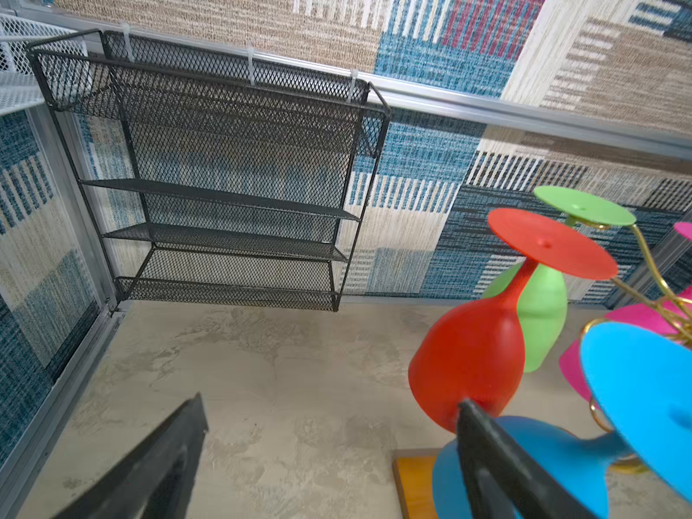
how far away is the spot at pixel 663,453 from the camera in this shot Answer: Around 109 millimetres.
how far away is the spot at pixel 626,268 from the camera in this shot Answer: Around 776 millimetres.
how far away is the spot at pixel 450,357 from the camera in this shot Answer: Around 245 millimetres.
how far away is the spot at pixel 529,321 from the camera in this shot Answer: Around 300 millimetres.
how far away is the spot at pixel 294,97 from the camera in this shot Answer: Around 356 millimetres.
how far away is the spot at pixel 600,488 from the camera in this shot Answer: Around 159 millimetres.
